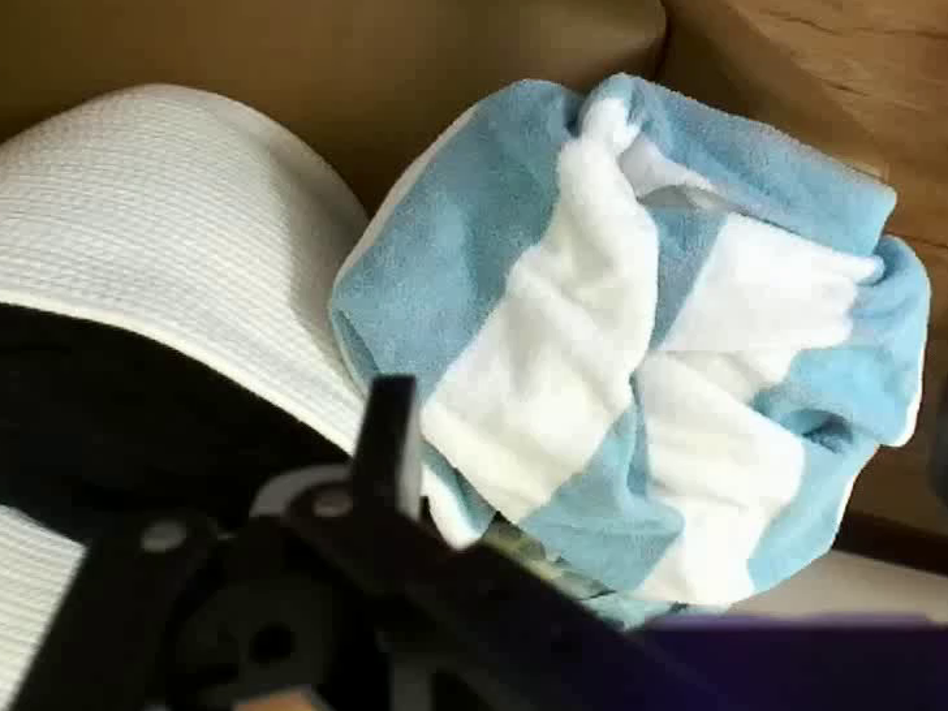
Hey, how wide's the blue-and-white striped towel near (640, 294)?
14.5 inches
